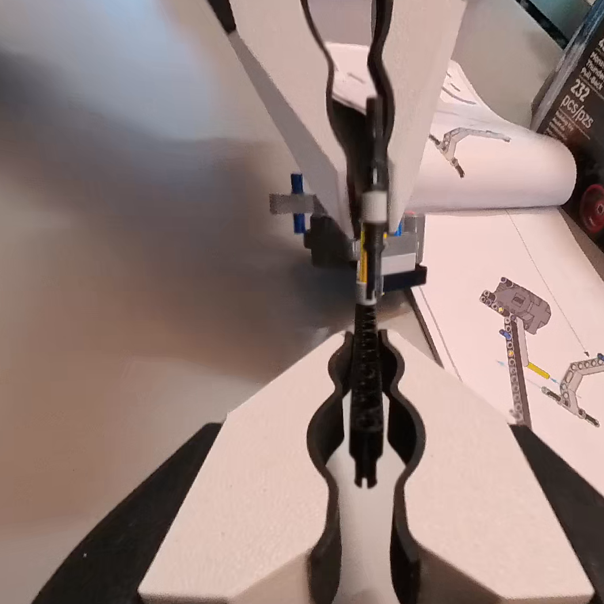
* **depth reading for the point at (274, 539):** 7 cm
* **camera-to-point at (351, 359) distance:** 13 cm
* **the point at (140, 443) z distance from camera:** 17 cm
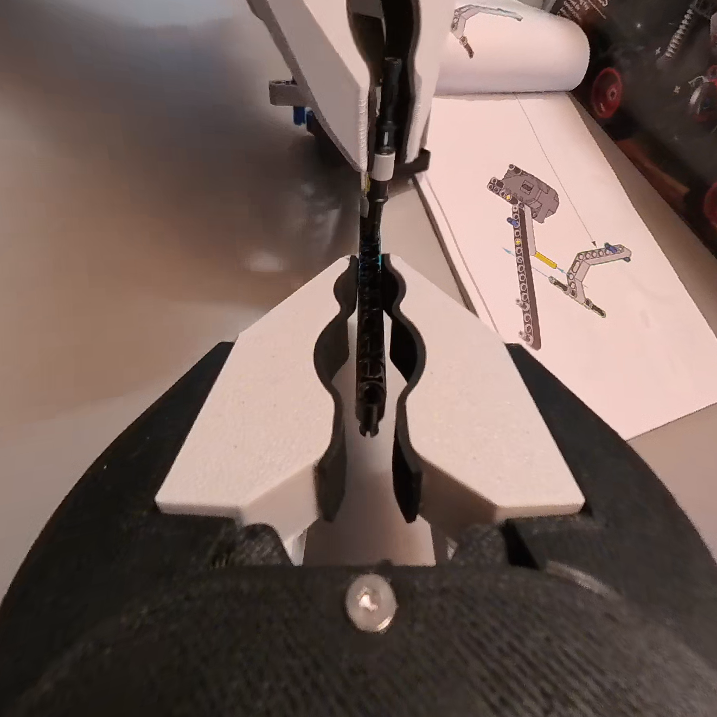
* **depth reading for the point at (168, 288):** 16 cm
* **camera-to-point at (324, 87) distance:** 10 cm
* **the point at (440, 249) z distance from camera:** 20 cm
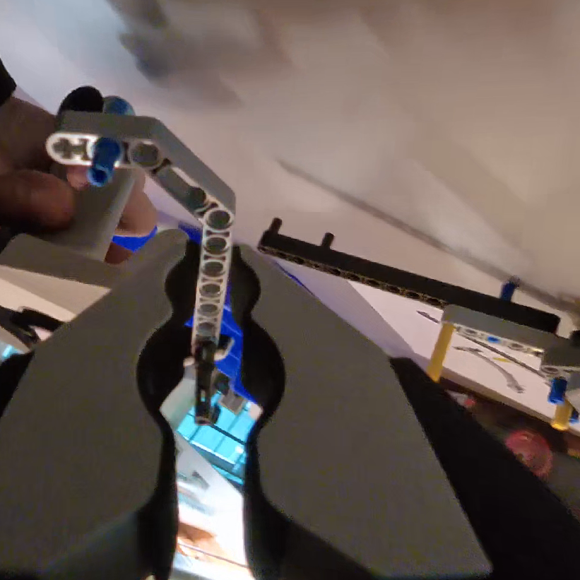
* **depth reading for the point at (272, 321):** 11 cm
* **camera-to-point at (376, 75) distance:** 16 cm
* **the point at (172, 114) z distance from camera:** 28 cm
